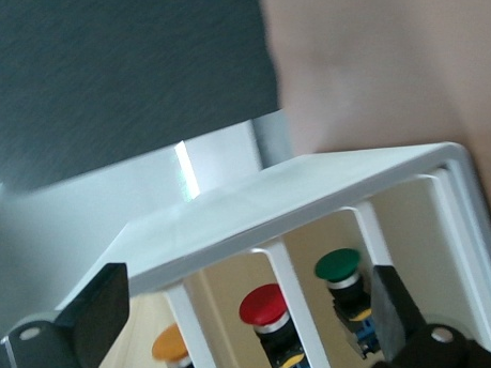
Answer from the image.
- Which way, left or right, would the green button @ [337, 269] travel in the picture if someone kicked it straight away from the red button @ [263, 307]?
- Right.
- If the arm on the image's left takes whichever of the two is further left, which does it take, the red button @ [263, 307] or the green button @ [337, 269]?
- The red button.
